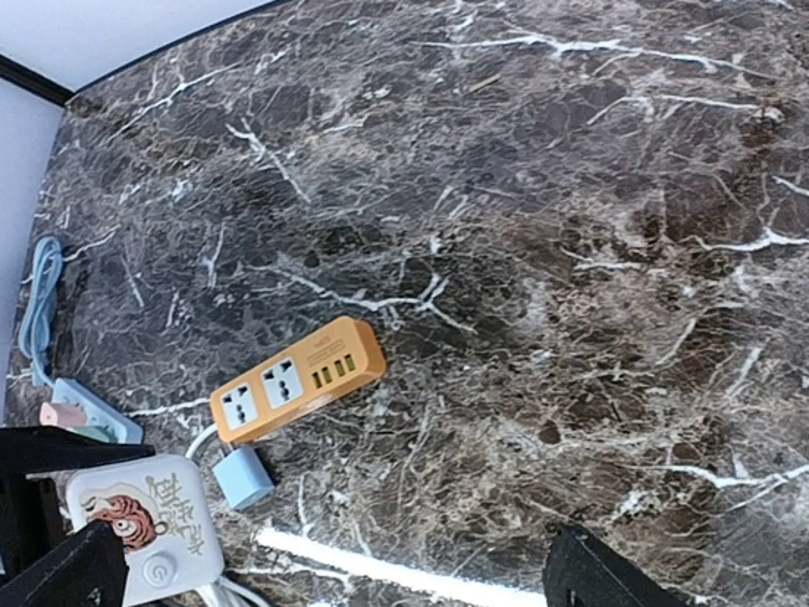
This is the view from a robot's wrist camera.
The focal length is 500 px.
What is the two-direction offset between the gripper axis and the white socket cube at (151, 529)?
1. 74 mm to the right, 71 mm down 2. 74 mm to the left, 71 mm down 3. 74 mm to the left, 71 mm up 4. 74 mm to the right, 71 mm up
2. 74 mm to the left, 71 mm down

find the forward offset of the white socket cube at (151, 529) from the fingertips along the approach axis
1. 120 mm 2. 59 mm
2. 59 mm

